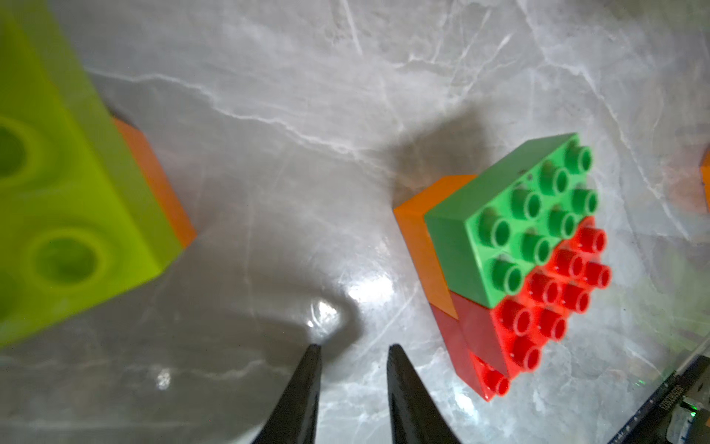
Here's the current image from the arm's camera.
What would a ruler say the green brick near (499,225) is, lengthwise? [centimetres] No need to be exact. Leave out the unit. 7
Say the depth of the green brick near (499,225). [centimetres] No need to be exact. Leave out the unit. 8
